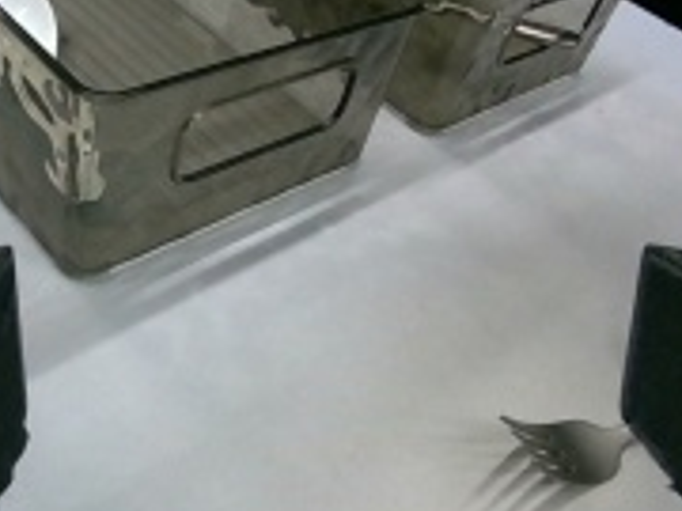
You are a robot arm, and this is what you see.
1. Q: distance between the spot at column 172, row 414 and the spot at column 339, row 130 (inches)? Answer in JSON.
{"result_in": 5.4}
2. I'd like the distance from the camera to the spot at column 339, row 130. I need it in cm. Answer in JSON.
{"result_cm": 32.8}
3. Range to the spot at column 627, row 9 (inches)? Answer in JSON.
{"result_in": 22.5}
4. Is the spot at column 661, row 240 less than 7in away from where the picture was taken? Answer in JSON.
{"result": false}
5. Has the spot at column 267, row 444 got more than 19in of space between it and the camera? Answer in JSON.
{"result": false}
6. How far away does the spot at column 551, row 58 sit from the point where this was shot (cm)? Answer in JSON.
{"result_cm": 43.7}
